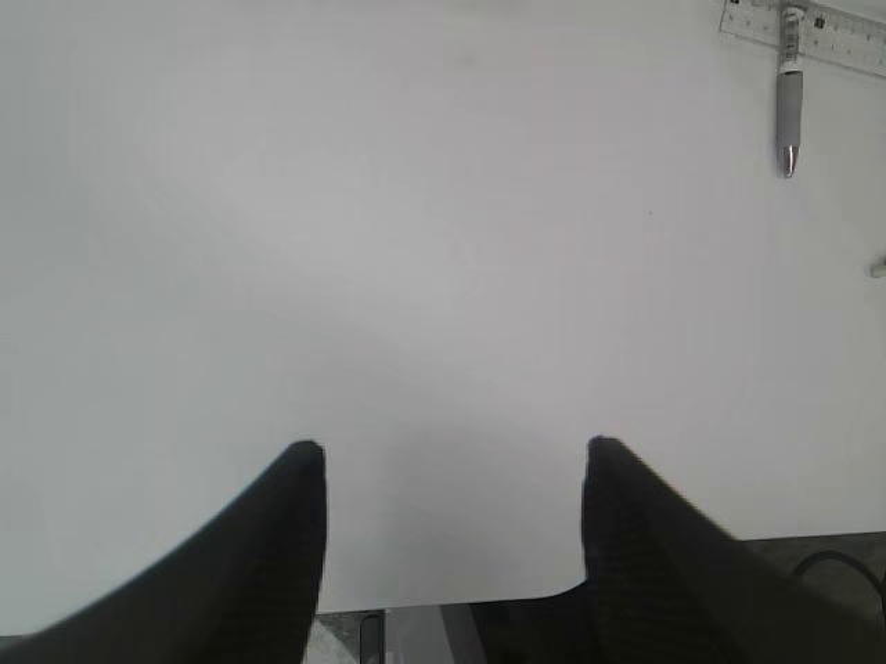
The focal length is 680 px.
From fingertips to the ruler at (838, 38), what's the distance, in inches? Approx. 14.8 inches.
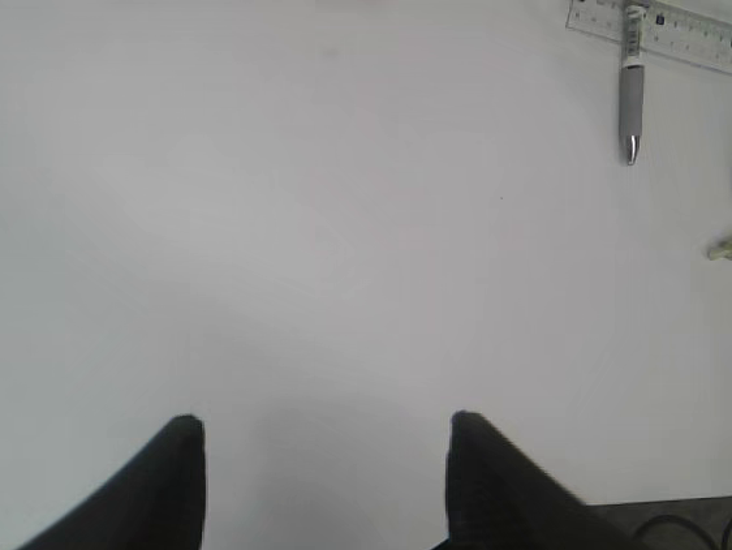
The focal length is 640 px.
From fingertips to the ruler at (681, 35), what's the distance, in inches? Approx. 14.9 inches.
